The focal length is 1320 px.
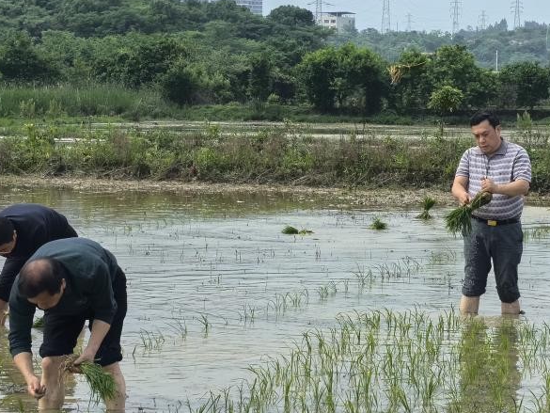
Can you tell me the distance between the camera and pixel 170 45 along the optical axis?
165 ft

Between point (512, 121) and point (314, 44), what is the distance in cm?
3601

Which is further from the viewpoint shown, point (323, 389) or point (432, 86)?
point (432, 86)

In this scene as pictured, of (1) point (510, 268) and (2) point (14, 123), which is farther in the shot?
(2) point (14, 123)

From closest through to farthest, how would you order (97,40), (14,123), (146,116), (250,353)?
1. (250,353)
2. (14,123)
3. (146,116)
4. (97,40)

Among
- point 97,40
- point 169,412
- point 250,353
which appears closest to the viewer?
point 169,412

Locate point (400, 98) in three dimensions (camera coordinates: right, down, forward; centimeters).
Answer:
(417, -360, 4378)

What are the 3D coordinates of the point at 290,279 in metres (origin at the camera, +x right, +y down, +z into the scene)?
(0.15, 0.66, 11.89)

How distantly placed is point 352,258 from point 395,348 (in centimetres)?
480

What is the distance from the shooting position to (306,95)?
4490cm

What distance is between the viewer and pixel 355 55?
43719 millimetres

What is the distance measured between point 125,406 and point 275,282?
469 cm

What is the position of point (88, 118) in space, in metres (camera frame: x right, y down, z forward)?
(-4.94, -2.36, 35.41)

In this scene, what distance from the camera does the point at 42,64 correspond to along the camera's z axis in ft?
177

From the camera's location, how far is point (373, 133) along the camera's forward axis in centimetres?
3321

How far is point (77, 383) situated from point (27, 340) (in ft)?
4.10

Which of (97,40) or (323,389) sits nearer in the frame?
(323,389)

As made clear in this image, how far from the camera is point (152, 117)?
40804 millimetres

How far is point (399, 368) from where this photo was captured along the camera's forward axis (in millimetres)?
7897

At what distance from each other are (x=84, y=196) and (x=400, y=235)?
5.68 meters

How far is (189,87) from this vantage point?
153 feet

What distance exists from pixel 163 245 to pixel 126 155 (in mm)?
7591

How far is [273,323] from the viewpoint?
9.74m
